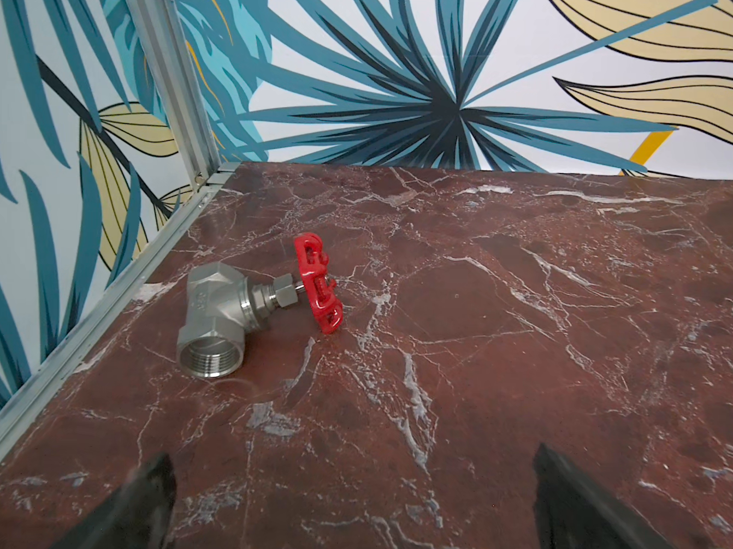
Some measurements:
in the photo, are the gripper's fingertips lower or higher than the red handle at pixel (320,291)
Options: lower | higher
lower
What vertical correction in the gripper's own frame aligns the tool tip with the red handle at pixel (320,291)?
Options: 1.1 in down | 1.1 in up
1.1 in down
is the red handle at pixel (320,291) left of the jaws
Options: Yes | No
Yes
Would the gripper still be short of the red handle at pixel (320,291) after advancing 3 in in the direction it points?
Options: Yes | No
Yes
